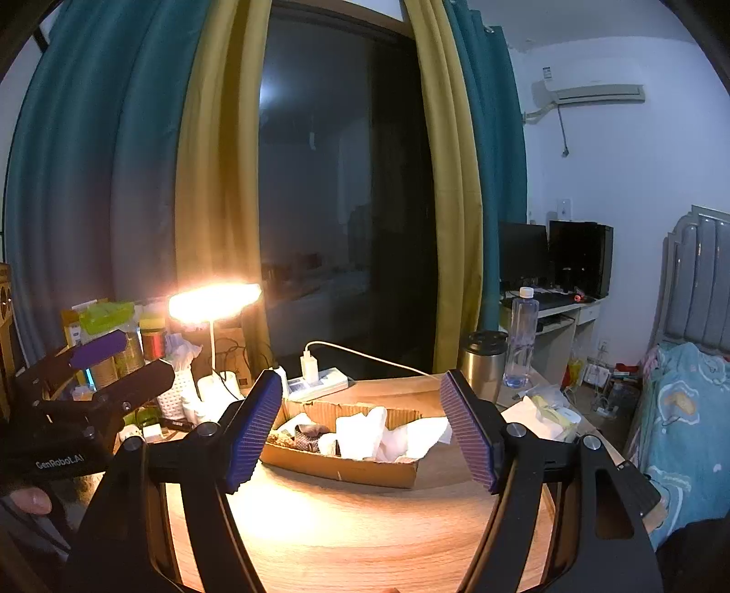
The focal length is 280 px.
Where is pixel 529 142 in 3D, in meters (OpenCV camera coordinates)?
(1.260, -1.169, 1.597)

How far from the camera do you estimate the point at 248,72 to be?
1.696ft

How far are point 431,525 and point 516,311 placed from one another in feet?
1.479

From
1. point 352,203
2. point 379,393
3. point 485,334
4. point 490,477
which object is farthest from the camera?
point 352,203

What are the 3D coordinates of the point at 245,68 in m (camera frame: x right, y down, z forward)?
(-0.307, -0.609, 0.511)

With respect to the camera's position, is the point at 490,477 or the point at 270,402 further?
the point at 270,402

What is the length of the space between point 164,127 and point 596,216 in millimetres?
2313

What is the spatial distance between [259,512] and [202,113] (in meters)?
0.849

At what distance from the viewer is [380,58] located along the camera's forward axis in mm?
981

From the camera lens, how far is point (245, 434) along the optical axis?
0.258 ft

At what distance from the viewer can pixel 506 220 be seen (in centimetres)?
139.8

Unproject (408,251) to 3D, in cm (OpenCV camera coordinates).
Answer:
(18.6, -18.7, 109.9)

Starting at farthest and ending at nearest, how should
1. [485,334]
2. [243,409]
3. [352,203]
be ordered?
[352,203]
[485,334]
[243,409]

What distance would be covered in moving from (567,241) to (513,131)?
0.761 meters

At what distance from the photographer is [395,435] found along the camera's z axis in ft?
1.265

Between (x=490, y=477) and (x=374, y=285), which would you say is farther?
(x=374, y=285)

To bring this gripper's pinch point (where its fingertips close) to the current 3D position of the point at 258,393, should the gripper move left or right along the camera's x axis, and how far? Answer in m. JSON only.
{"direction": "left", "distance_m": 0.040}

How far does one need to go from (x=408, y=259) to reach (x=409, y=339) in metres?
0.329

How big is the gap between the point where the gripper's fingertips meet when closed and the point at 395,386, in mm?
550

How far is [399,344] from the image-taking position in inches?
45.56

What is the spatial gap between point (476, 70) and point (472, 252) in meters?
1.106

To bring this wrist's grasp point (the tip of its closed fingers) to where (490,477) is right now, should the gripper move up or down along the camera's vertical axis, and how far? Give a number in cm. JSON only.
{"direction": "down", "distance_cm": 1.7}

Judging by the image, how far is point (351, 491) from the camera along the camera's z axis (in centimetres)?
34.7

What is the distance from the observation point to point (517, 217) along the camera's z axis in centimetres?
141.2

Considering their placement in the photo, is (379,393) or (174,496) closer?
(174,496)

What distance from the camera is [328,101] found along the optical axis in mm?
912

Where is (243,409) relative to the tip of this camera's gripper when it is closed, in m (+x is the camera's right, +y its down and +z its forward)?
(-0.043, 0.003, -0.041)
